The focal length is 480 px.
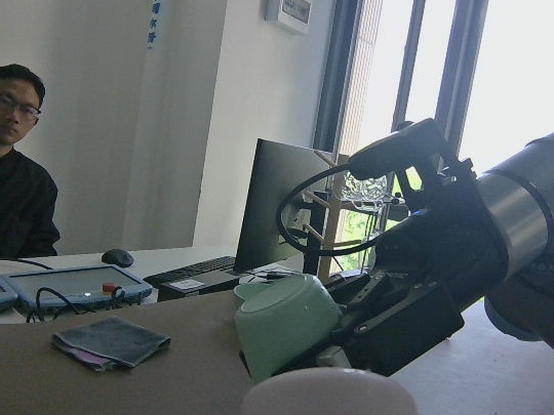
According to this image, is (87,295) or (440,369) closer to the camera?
(440,369)

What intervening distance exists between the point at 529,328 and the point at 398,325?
194mm

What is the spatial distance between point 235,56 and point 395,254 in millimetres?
2484

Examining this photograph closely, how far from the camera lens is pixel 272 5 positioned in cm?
272.1

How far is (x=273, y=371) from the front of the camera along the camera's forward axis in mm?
268

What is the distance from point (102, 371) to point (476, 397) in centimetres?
54.9

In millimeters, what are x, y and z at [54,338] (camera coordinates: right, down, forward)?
(-318, 188, 697)

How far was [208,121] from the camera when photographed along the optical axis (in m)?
2.587

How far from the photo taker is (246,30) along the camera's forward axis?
2.653 metres

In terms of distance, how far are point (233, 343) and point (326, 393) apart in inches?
26.91

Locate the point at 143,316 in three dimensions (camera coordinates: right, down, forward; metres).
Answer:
(-0.234, 0.191, 0.848)

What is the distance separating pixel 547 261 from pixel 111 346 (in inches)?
22.88

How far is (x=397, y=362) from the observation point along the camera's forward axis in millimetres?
254

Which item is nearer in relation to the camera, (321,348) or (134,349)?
(321,348)

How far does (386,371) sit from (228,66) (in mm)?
2521

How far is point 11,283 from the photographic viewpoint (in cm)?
111.3

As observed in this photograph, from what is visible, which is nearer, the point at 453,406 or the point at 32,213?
the point at 453,406

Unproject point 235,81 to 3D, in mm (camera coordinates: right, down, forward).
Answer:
(-231, -704, 2670)

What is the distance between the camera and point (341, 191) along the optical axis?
1034 mm

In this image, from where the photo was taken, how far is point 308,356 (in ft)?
0.870

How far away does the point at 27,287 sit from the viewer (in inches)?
43.80

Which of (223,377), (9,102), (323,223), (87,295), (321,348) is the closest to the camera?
(321,348)

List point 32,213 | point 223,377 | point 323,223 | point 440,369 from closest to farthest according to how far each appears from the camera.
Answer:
point 223,377
point 440,369
point 323,223
point 32,213
